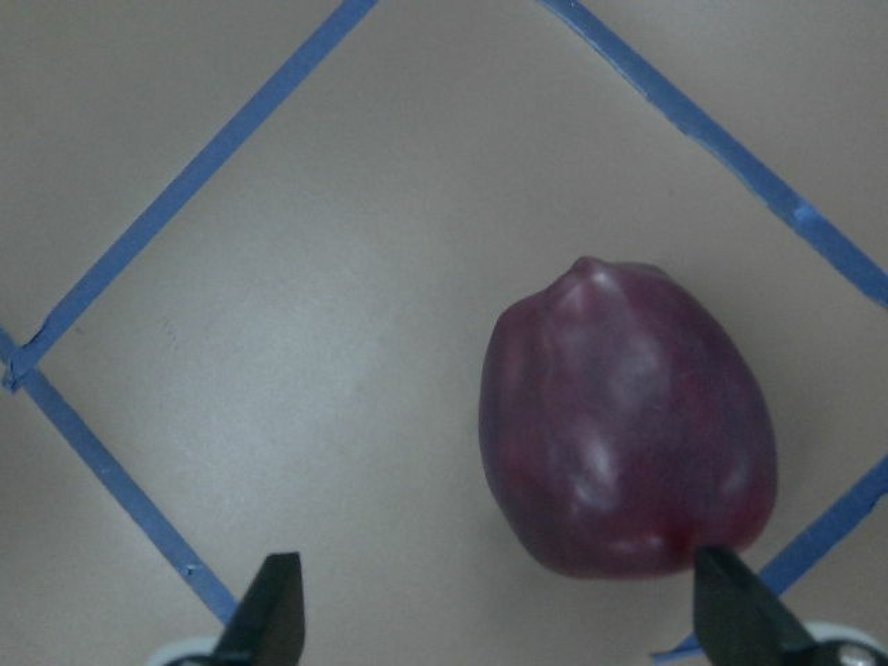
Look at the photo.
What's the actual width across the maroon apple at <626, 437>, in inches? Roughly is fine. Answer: 3 inches
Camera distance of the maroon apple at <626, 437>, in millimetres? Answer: 171 millimetres
